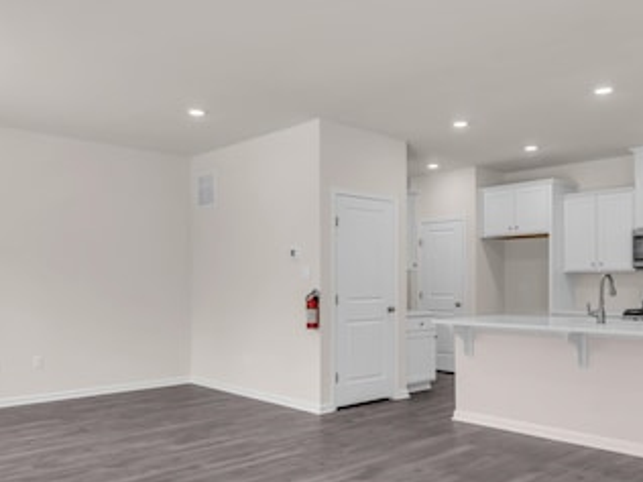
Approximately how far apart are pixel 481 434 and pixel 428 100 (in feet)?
9.16

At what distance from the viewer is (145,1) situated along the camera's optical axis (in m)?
3.48

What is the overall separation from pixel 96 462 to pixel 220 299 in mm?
2971

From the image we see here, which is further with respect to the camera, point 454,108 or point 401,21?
point 454,108

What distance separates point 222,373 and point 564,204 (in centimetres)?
453

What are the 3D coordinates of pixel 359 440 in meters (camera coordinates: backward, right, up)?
(-4.73, 0.31, -1.58)

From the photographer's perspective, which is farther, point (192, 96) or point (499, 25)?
point (192, 96)

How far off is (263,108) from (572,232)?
159 inches

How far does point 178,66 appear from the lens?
448 centimetres

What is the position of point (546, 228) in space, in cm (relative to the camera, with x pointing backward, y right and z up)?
(-732, 273, 14)

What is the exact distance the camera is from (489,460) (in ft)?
13.5

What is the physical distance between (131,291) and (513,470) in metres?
4.83

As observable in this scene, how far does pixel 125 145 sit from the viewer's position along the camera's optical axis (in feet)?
23.4

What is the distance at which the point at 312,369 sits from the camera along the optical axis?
5.80m

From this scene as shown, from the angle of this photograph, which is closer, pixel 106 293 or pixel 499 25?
pixel 499 25

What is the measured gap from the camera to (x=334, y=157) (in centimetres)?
598

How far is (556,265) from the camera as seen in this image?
23.9ft

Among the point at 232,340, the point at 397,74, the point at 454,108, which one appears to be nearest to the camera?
the point at 397,74

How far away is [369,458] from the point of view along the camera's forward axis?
13.9 ft

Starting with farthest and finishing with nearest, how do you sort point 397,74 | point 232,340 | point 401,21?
point 232,340 > point 397,74 > point 401,21

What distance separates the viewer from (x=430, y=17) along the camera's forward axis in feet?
11.8

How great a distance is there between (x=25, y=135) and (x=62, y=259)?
1.30 meters

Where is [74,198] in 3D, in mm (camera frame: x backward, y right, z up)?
(-6796, -2618, 436)
